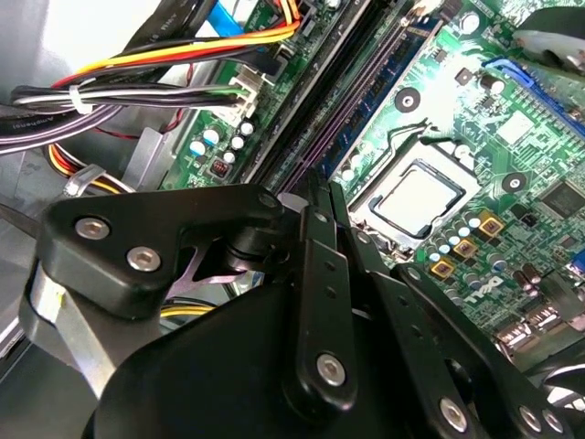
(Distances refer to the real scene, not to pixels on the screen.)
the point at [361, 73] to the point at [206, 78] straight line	7.4 cm
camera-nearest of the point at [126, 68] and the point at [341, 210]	The point at [126, 68]
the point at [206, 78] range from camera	17.5 cm
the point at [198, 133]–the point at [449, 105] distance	12.3 cm
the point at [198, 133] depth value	18.6 cm
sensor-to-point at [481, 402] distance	8.7 cm
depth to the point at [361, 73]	16.1 cm
